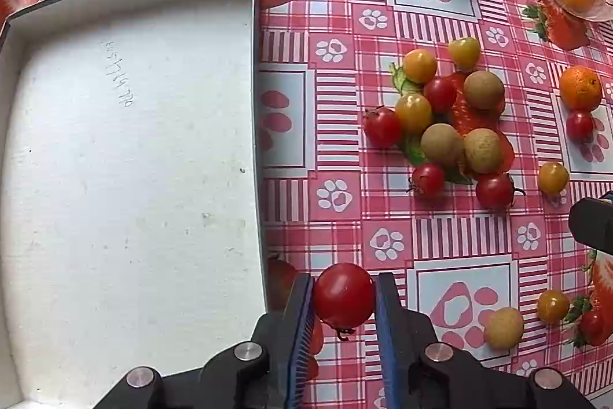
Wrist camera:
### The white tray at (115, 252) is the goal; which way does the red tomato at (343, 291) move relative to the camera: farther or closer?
farther

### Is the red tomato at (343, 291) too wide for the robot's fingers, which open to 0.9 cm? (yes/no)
yes

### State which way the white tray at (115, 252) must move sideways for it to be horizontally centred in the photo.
right

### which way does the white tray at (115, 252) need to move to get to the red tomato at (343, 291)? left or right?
right

